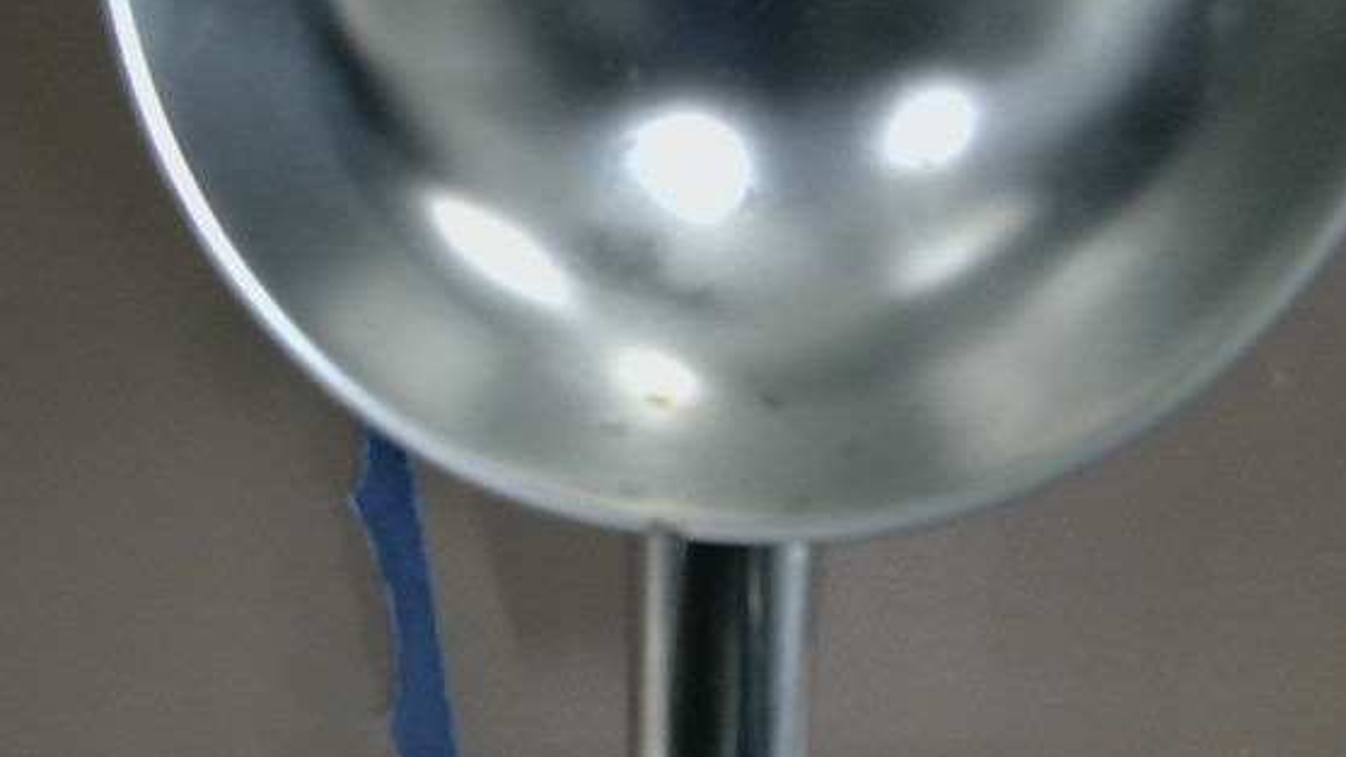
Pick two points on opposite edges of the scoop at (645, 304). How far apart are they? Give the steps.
Real span ≈ 9.3 cm
Opposite edges: (250, 304), (1281, 304)
Span in the image = 1281 - 250 = 1031 px
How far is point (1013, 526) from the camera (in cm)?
16.0
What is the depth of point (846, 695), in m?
0.175
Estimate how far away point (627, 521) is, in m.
0.096
